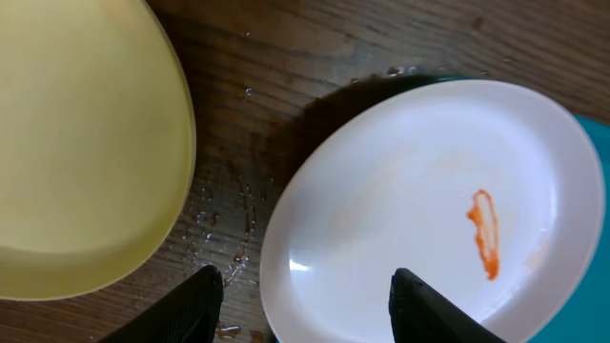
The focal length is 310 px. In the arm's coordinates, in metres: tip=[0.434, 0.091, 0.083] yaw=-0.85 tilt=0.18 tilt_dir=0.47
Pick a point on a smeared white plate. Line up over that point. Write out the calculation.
Smeared white plate: pixel (419, 191)
Where the gripper would land: (299, 205)
Offset right in the image ≈ 0.066 m
Offset up in the image ≈ 0.003 m
Image right, in the arm's axes = (cos(yaw), sin(yaw)) = (cos(-0.85), sin(-0.85)) = (0.660, -0.751)
Image up, in the arm's axes = (-sin(yaw), cos(yaw)) = (0.751, 0.660)
Move = offset right × image right + offset up × image up = 0.066 × (0.660, -0.751) + 0.003 × (0.751, 0.660) = (0.046, -0.048) m
Target = tip + move = (0.434, 0.091) + (0.046, -0.048) = (0.480, 0.043) m
Length of the move = √(0.046² + (-0.048)²) = 0.066 m
Lined up before the move (within 0.02 m)? 0.066 ≥ 0.02, so no
